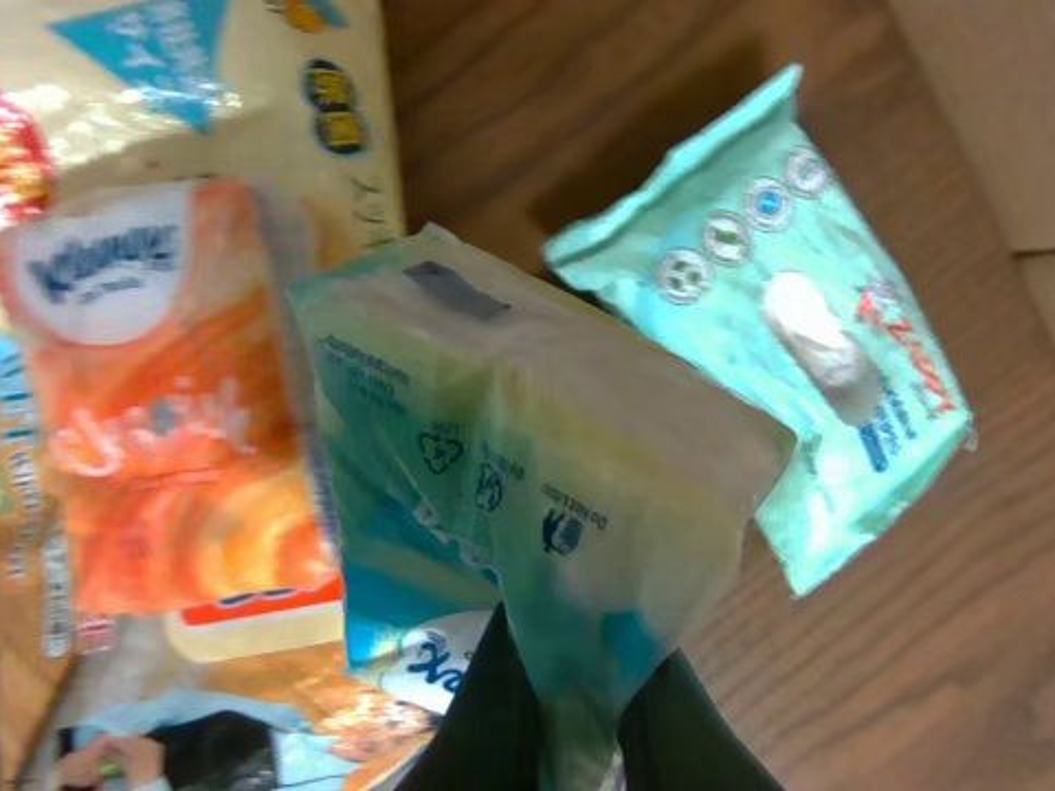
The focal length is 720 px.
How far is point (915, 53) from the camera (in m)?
0.22
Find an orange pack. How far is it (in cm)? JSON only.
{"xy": [132, 277], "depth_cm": 12.2}
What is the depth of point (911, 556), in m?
0.23
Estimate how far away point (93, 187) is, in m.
0.14
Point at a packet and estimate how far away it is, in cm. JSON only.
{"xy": [733, 260], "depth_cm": 18.1}
